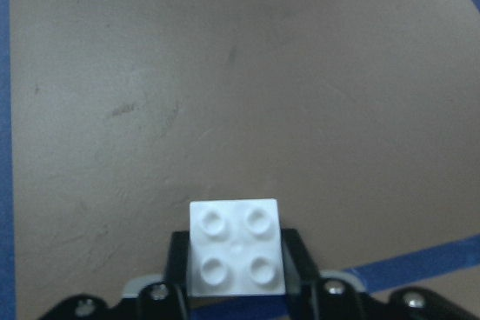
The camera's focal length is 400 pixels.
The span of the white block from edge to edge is 3.2 cm.
